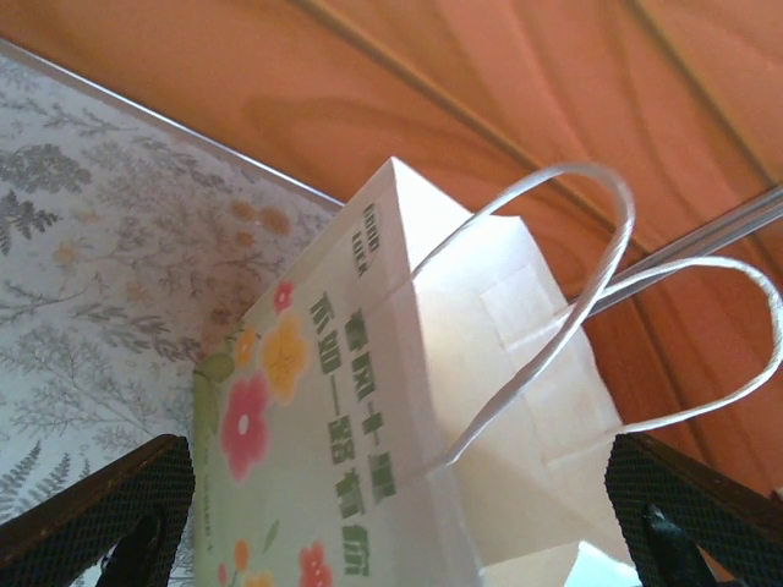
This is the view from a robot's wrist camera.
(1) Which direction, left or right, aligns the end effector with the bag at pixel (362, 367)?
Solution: left
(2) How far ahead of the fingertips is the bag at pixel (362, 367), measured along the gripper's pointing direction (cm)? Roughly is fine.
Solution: 11 cm
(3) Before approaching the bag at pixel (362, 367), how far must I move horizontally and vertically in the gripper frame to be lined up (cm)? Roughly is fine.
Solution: 2 cm to the left, then 6 cm down
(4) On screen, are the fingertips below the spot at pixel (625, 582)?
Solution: no
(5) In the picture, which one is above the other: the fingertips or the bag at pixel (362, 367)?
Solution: the bag at pixel (362, 367)
